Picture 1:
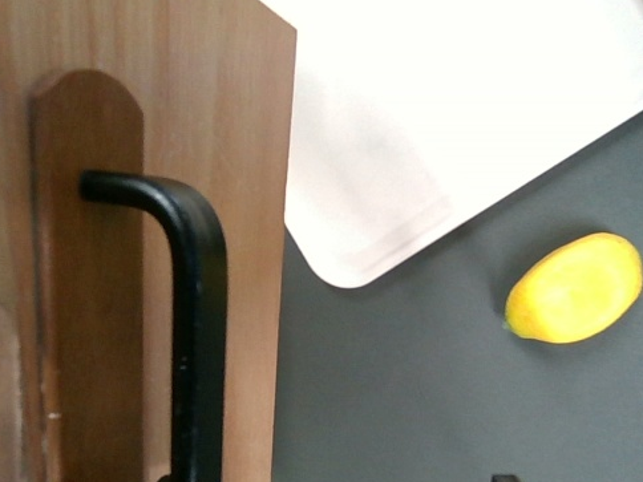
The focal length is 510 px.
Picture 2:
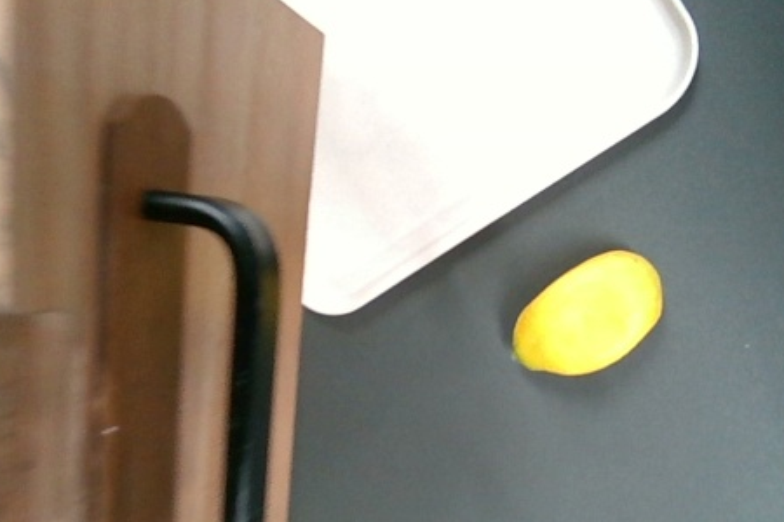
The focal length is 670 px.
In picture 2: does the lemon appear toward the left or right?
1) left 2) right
2)
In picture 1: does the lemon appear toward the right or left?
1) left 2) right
2)
